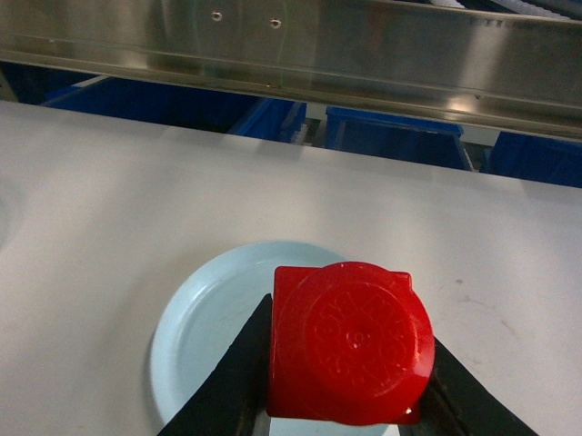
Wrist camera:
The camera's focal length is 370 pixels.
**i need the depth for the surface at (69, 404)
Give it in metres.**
0.245 metres.

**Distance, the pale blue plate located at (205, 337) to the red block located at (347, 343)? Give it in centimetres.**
23.7 centimetres.

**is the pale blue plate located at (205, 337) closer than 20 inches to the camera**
Yep.

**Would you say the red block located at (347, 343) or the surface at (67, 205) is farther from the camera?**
The surface at (67, 205).

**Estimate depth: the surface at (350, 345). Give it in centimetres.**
6.4 centimetres.

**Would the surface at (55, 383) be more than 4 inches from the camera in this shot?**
Yep.

